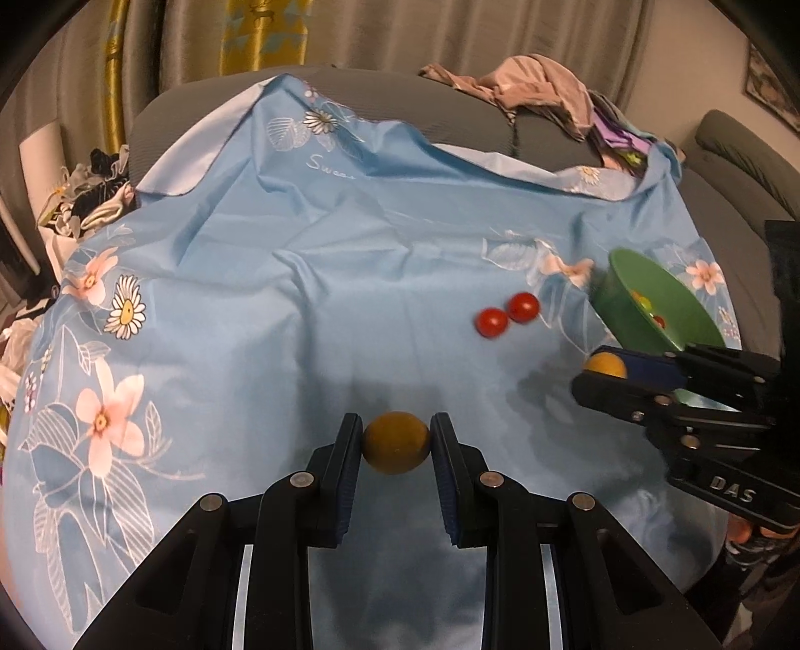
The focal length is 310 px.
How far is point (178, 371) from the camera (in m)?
0.188
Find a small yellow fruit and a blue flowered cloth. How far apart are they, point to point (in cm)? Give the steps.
Small yellow fruit: pixel (395, 443), depth: about 10.6 cm
Blue flowered cloth: pixel (309, 260), depth: about 25.4 cm
Gap in the image plane: about 13.2 cm
Depth gap = 25.4 - 10.6 = 14.8 cm
Total distance = sqrt(gap in the image plane^2 + depth gap^2) = sqrt(13.2^2 + 14.8^2) = 19.8 cm
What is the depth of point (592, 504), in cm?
6.1
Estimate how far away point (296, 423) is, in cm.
16.7
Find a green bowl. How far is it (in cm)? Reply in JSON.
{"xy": [631, 271], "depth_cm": 31.4}
